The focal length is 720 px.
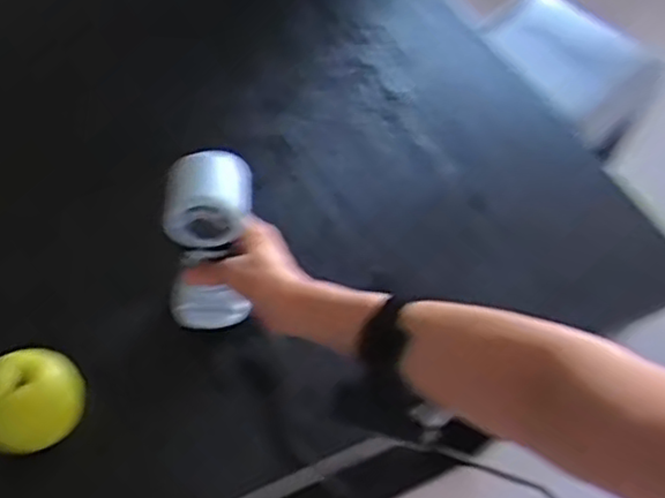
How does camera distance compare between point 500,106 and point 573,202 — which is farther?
point 500,106

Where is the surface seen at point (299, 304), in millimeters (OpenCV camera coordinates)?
(-28, 43, 557)

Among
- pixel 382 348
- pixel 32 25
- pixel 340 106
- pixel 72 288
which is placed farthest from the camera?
pixel 340 106

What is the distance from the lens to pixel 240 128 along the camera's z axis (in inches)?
30.09

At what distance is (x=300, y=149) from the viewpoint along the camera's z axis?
785mm

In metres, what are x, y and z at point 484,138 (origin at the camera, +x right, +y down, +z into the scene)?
(0.161, -0.122, 0.830)

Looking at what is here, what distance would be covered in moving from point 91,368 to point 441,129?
0.462m

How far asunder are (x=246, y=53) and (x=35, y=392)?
46.5 centimetres

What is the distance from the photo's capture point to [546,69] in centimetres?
124.2

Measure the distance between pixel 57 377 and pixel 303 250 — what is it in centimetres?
29.2

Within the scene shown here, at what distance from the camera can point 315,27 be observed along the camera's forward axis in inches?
34.49

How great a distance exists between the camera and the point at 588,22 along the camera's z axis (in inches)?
51.02

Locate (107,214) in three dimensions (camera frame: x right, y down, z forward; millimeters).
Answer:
(-224, -34, 687)

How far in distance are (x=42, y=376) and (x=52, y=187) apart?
216 millimetres

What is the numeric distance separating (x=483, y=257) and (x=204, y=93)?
333 mm

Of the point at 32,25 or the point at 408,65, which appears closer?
the point at 32,25

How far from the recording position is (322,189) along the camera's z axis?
0.769 m

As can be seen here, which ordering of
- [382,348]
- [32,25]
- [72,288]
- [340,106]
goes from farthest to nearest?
[340,106] > [72,288] > [32,25] > [382,348]

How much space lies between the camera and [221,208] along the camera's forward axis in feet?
1.773

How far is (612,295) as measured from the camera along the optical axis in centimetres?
75.9

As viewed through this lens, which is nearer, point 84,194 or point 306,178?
point 84,194

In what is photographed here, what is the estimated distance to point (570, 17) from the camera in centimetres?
128.7

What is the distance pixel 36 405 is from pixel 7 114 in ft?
0.962
